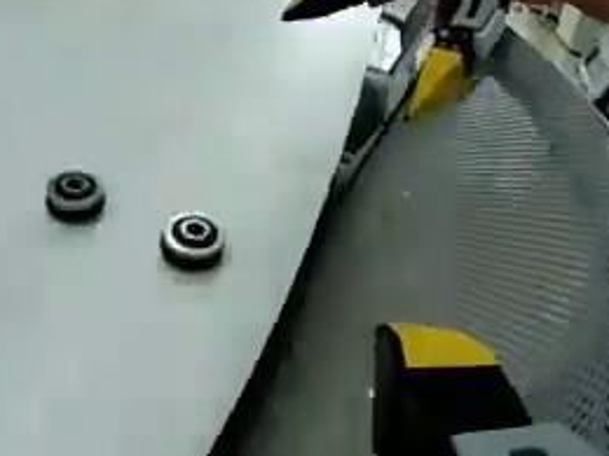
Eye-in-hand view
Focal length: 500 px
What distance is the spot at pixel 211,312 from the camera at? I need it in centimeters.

around 30.4 cm

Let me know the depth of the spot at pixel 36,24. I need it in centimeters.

around 53.8 cm

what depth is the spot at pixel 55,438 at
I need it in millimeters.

around 217 mm

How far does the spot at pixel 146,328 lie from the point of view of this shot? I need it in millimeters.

around 282 mm

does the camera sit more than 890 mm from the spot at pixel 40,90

no

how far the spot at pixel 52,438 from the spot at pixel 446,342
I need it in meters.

around 0.201 m

